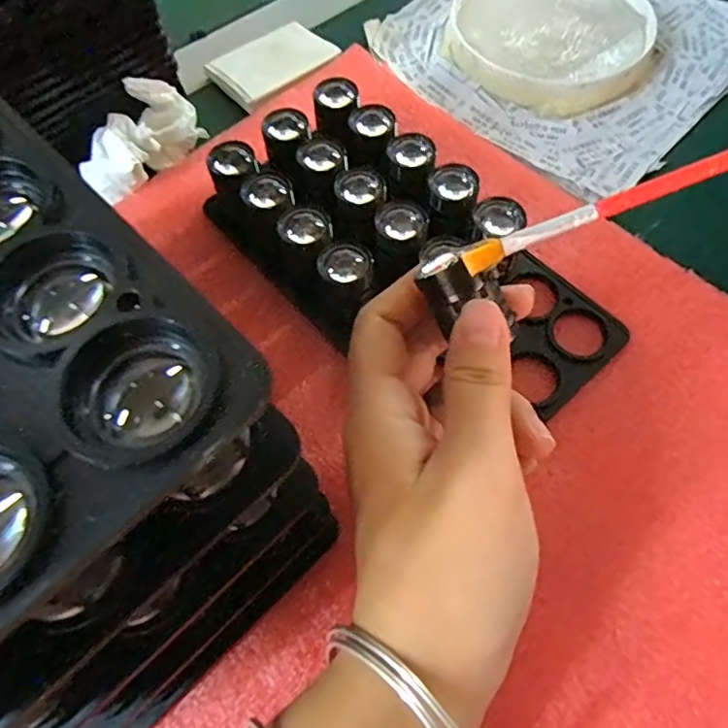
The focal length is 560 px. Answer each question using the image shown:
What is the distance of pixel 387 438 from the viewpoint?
0.163 meters

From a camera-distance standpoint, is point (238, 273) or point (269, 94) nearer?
point (238, 273)

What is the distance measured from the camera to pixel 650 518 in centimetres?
21.6

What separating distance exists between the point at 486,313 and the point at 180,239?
18.1 cm

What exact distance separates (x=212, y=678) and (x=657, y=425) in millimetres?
198

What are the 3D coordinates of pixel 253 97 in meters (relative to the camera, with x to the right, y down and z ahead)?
(-0.065, -0.156, 0.330)

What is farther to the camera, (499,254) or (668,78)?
(668,78)

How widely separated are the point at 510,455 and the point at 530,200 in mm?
176

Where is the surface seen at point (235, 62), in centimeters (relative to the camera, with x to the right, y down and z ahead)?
(-7.9, -18.6, 34.6)

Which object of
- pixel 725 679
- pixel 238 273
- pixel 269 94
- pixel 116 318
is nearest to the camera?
pixel 116 318

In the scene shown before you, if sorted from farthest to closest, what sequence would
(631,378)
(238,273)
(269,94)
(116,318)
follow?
(269,94), (238,273), (631,378), (116,318)

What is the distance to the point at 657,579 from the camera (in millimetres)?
206

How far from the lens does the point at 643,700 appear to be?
0.189 metres

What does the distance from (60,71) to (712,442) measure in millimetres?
343

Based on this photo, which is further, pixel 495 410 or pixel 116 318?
pixel 495 410

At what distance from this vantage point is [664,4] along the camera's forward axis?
0.366 metres

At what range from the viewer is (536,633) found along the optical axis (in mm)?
200

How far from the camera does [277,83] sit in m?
0.334

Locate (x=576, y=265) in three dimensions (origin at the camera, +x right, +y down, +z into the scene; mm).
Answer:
(101, -47, 268)

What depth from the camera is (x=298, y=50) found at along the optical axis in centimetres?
35.5

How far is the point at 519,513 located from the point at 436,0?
362mm

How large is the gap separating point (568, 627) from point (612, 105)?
0.284 metres

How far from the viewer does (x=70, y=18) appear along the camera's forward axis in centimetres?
27.0
